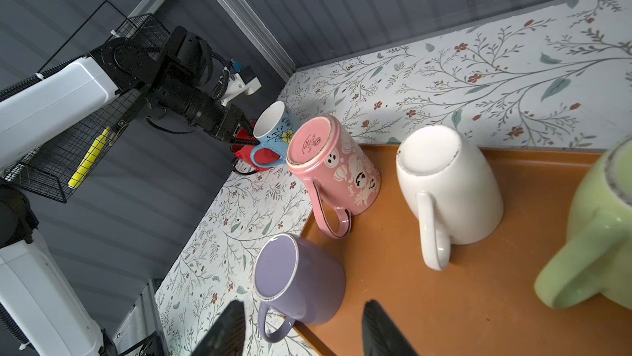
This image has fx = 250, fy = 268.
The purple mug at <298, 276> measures 11 centimetres across.
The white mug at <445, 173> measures 8 centimetres across.
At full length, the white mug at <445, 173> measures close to 12 centimetres.
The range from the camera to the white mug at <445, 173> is 19 centimetres.
